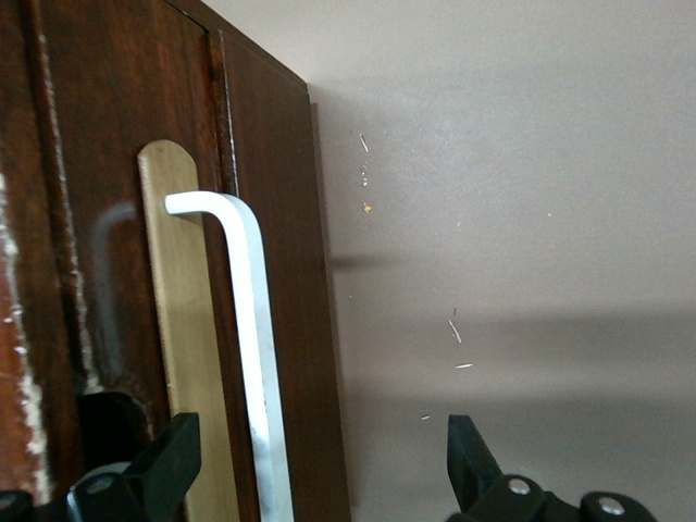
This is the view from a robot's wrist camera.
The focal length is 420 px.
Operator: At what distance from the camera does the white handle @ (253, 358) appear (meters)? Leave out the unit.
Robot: 0.148
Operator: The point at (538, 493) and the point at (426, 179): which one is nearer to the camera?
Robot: point at (538, 493)
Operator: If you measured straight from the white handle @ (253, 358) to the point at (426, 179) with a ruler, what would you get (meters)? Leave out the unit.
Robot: 0.180
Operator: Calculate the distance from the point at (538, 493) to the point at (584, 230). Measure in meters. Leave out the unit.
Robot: 0.196
